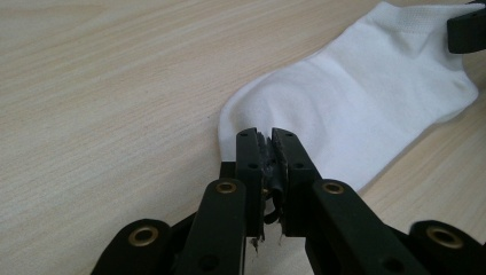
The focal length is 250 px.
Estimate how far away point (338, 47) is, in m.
0.165
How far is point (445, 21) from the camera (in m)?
0.161
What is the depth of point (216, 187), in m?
0.070
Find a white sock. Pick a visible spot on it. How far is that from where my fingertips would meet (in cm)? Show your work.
Where the fingertips would meet: pixel (264, 154), depth ~ 11.4 cm
White sock: pixel (360, 96), depth ~ 15.0 cm
Ahead = object depth - fingertip depth = 15.0 - 11.4 = 3.6 cm
Right of the fingertips ~ 6.2 cm
Down from the fingertips ~ -3.2 cm
Straight-line distance = sqrt(ahead**2 + right**2 + down**2) = sqrt(3.6**2 + 6.2**2 + (-3.2)**2) = 7.9 cm
